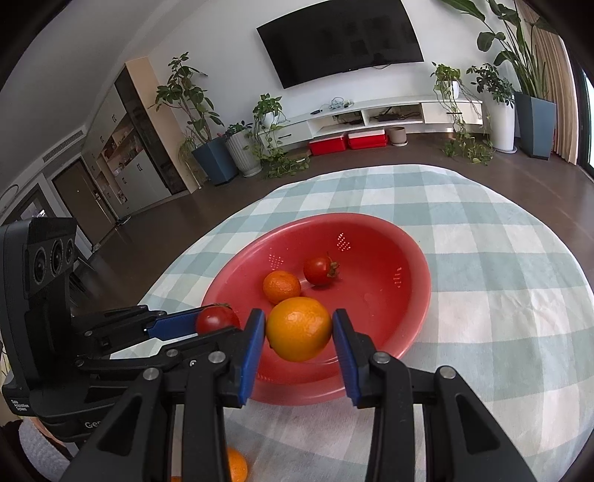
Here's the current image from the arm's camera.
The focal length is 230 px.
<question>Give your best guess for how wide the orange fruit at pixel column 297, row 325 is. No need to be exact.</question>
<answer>Around 3 centimeters, I'd say.</answer>
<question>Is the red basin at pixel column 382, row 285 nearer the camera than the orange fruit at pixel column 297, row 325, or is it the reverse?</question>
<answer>The orange fruit, by the look of it.</answer>
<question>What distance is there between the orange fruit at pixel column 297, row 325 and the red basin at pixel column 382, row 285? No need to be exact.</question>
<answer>Just about 12 centimeters.</answer>
